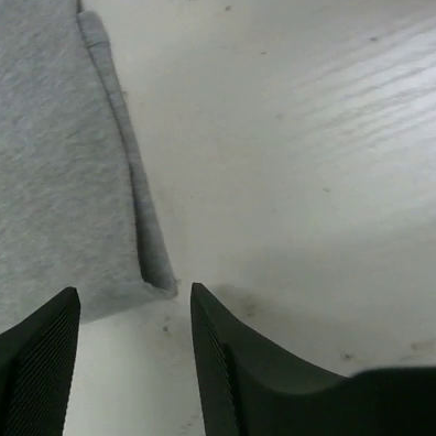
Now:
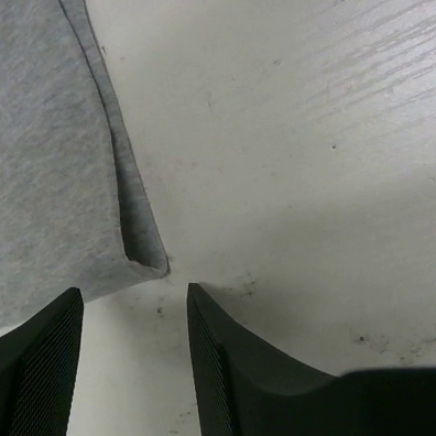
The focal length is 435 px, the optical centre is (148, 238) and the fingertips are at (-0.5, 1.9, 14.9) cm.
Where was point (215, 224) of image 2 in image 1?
[220, 252]
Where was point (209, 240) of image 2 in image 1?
[215, 266]
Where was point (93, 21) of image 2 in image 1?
[117, 69]
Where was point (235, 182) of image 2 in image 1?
[240, 216]
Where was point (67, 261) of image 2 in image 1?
[84, 281]
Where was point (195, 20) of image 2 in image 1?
[210, 76]
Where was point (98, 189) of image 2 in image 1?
[116, 217]
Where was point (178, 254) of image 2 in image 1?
[186, 278]
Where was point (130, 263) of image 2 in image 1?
[145, 284]
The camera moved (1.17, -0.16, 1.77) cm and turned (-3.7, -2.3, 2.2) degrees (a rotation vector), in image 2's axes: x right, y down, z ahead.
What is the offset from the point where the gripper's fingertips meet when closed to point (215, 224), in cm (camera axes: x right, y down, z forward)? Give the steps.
Same point in image 1: (220, 252)
Lens distortion: small
With the camera's turn undone = (220, 252) rotated by (3.7, 2.3, -2.2) degrees = (238, 221)
Disparity in x = 238 - 215 = 23 px
Pixels from centre = 238 - 148 = 90 px
Depth = (focal length * move right - pixels from centre * move ahead) / disparity = (435 * 1.17 - 90 * 1.77) / 23 = (508.95 - 159.3) / 23 = 349.65 / 23 = 15.2 cm
Right of the camera = (x - centre x) * depth / focal length = (215 - 148) * 15.2 / 435 = 2.3 cm
Down from the camera = (y - centre y) * depth / focal length = (224 - 238) * 15.2 / 435 = -0.5 cm
Offset = (right, down, depth) - fingertips = (2.3, -0.5, 15.2) - (-0.5, 1.9, 14.9) = (2.8, -2.4, 0.3) cm
Between the fingers? no
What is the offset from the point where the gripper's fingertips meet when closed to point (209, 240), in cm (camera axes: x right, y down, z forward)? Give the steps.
Same point in image 1: (215, 266)
Lens distortion: small
With the camera's turn undone = (215, 266) rotated by (3.7, 2.3, -2.2) degrees = (233, 235)
Disparity in x = 233 - 209 = 24 px
Pixels from centre = 233 - 148 = 85 px
Depth = (focal length * move right - pixels from centre * move ahead) / disparity = (435 * 1.17 - 85 * 1.77) / 24 = (508.95 - 150.45) / 24 = 358.5 / 24 = 14.9 cm
Right of the camera = (x - centre x) * depth / focal length = (209 - 148) * 14.9 / 435 = 2.1 cm
Down from the camera = (y - centre y) * depth / focal length = (240 - 238) * 14.9 / 435 = 0.1 cm
Offset = (right, down, depth) - fingertips = (2.1, 0.1, 14.9) - (-0.5, 1.9, 14.9) = (2.6, -1.8, 0.0) cm
Between the fingers? maybe
